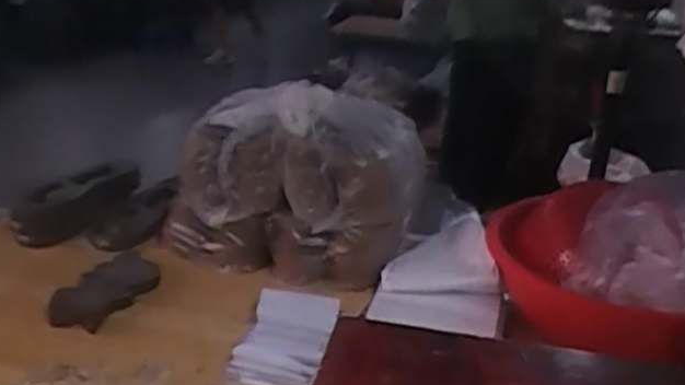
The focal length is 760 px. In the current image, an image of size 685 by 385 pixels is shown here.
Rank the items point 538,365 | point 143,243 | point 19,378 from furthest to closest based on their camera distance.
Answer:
point 143,243, point 19,378, point 538,365

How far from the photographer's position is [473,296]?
1.197m

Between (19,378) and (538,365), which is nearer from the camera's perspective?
(538,365)

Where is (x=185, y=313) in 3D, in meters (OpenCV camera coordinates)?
(-0.249, 0.192, 1.204)

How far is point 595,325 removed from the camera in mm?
1179

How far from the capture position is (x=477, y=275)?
3.902 feet

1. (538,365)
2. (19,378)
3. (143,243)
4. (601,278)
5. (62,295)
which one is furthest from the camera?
(143,243)

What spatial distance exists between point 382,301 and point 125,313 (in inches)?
15.72

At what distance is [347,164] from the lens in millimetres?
1220

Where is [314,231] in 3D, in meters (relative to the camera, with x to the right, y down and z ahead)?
(-0.046, 0.064, 1.248)

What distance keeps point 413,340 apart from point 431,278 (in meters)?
0.486

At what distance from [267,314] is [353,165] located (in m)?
0.279

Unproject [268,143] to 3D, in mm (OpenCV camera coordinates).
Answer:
(-120, -79, 1227)

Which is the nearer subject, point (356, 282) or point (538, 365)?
point (538, 365)

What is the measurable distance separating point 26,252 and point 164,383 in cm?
48.9

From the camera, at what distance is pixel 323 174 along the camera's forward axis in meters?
1.208

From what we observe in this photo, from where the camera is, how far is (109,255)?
130.9 cm

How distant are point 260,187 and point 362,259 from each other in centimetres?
20.5

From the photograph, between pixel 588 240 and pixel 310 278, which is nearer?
pixel 588 240

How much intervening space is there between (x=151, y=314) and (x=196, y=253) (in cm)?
15.4

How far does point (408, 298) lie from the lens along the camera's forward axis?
47.47 inches

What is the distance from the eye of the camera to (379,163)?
48.71 inches

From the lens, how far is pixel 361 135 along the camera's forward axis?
1212 mm
